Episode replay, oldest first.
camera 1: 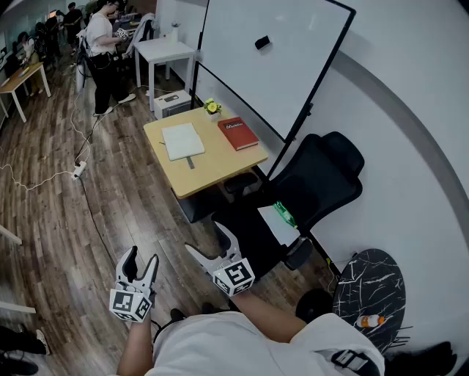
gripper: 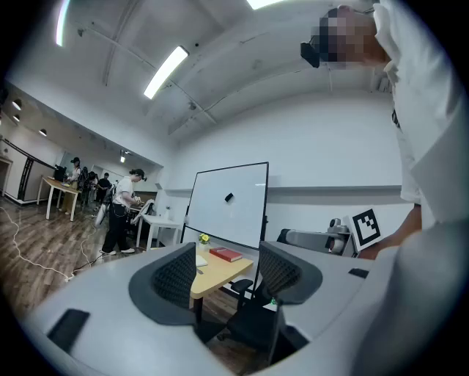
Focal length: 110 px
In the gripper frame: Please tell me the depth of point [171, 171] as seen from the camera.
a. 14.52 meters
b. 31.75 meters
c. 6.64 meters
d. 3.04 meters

d

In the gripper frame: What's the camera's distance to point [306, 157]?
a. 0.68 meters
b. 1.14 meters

b

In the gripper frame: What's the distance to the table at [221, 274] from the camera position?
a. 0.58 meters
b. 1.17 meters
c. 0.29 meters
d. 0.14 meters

a

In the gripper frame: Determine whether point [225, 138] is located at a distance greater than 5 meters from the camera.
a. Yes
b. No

b

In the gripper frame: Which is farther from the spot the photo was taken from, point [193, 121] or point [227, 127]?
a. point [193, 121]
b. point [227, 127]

a

